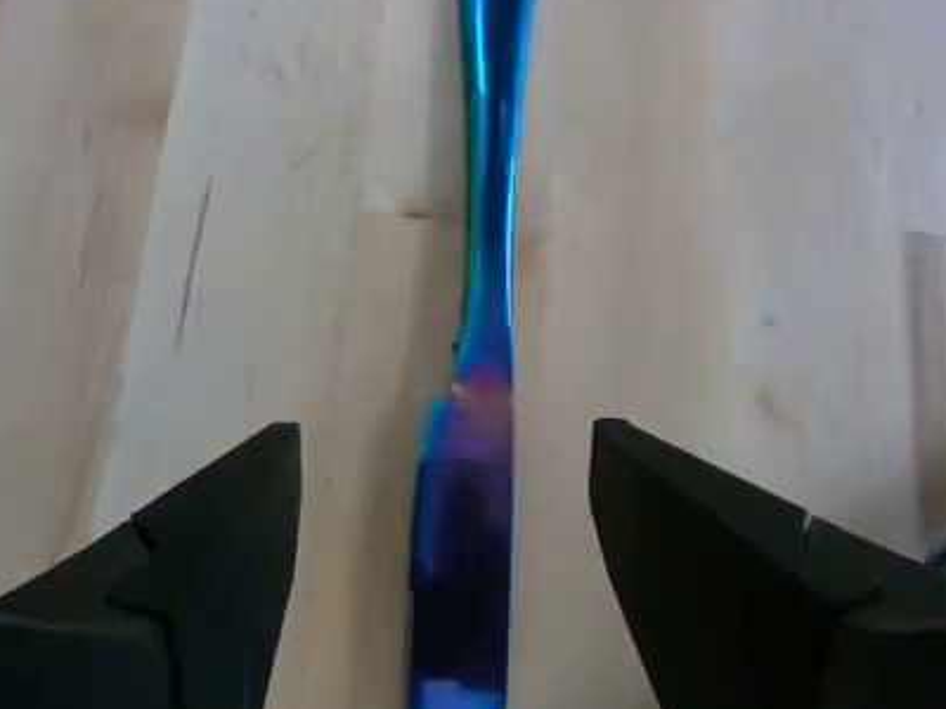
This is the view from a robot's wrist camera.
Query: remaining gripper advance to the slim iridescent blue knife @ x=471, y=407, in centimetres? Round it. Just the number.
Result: 5
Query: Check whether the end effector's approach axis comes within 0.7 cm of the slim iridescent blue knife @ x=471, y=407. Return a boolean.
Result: False
